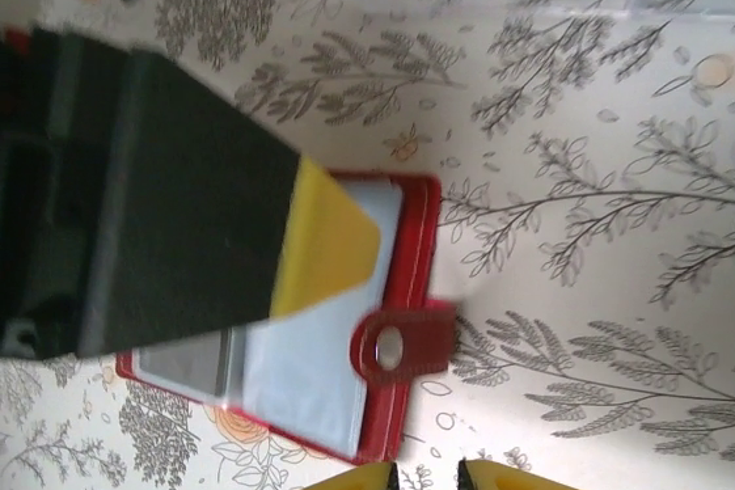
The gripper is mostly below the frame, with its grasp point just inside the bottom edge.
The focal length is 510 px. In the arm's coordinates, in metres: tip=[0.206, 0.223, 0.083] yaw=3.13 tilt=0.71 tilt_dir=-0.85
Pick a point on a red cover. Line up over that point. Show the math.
Red cover: pixel (406, 290)
Where the gripper would land: (544, 417)
Gap right in the image ≈ -0.042 m
Gap up in the image ≈ 0.041 m
Image right, in the arm's axes = (cos(yaw), sin(yaw)) = (cos(3.13), sin(3.13)) = (-1.000, 0.012)
Image up, in the arm's axes = (-sin(yaw), cos(yaw)) = (-0.012, -1.000)
Move = gap right × image right + gap up × image up = -0.042 × (-1.000, 0.012) + 0.041 × (-0.012, -1.000) = (0.042, -0.042) m
Goal = tip + move = (0.206, 0.223) + (0.042, -0.042) = (0.248, 0.181) m
Length of the move = √(0.042² + (-0.042)²) = 0.059 m
Lined up already (within 0.02 m)? 0.059 ≥ 0.02, so no
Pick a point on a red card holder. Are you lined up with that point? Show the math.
Red card holder: pixel (412, 325)
Where the gripper would land: (544, 417)
Gap right in the image ≈ -0.028 m
Gap up in the image ≈ 0.029 m
Image right, in the arm's axes = (cos(yaw), sin(yaw)) = (cos(3.13), sin(3.13)) = (-1.000, 0.012)
Image up, in the arm's axes = (-sin(yaw), cos(yaw)) = (-0.012, -1.000)
Move = gap right × image right + gap up × image up = -0.028 × (-1.000, 0.012) + 0.029 × (-0.012, -1.000) = (0.028, -0.029) m
Goal = tip + move = (0.206, 0.223) + (0.028, -0.029) = (0.234, 0.194) m
Length of the move = √(0.028² + (-0.029)²) = 0.040 m
Lined up (within 0.02 m)? 0.040 ≥ 0.02, so no
